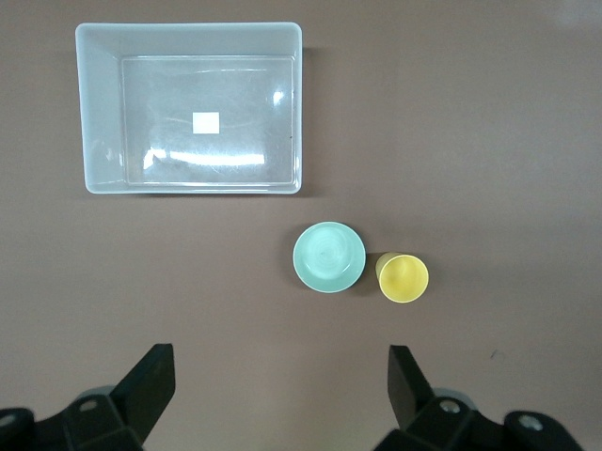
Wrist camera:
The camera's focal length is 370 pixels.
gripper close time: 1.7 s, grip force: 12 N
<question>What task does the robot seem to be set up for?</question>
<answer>It seems set up to handle the small tableware on the table, perhaps to stack it or put it in the bin.</answer>
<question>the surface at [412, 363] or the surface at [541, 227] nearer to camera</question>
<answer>the surface at [412, 363]</answer>
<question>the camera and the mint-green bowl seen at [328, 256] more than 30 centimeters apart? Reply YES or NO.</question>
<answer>YES</answer>
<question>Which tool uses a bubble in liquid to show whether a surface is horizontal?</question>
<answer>A spirit level</answer>
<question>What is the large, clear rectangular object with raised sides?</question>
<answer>It is a translucent plastic storage bin.</answer>
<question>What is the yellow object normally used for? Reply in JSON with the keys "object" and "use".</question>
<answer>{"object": "yellow cup", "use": "holding drinks"}</answer>
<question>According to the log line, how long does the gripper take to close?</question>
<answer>1.7 s</answer>
